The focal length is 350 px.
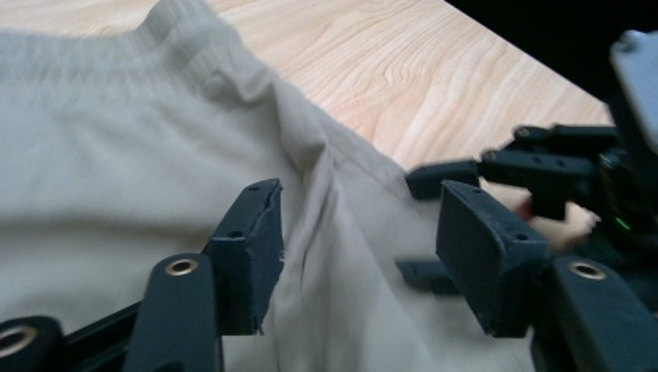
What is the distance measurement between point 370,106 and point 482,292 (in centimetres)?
19.7

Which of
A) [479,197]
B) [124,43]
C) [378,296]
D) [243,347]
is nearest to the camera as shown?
[479,197]

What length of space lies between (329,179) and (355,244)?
43 mm

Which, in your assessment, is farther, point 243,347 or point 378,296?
point 378,296

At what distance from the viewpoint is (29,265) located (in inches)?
5.66

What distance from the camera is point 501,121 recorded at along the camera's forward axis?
0.931 feet

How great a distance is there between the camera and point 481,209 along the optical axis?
3.12 inches

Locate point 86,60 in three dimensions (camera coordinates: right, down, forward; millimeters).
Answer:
(-154, -79, 215)

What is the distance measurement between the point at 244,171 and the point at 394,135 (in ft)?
0.355

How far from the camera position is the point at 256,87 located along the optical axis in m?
0.220

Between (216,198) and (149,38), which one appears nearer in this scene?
(216,198)

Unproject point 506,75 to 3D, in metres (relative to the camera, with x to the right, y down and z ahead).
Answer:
(0.168, -0.105, 0.324)

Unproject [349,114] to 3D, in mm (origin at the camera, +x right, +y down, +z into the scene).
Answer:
(15, -51, 245)

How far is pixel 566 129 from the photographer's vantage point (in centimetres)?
17.3

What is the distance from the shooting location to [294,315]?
15.9 cm

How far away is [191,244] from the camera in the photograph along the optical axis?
6.69 inches

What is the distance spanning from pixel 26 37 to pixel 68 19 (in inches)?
1.15

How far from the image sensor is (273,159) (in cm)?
20.7

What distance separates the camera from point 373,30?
0.311 m

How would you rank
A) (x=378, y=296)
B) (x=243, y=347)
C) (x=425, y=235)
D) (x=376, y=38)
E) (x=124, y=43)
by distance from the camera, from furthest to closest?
(x=376, y=38) → (x=124, y=43) → (x=425, y=235) → (x=378, y=296) → (x=243, y=347)

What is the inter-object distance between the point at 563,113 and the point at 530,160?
0.613 ft

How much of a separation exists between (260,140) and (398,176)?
89mm

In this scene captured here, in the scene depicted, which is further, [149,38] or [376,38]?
[376,38]
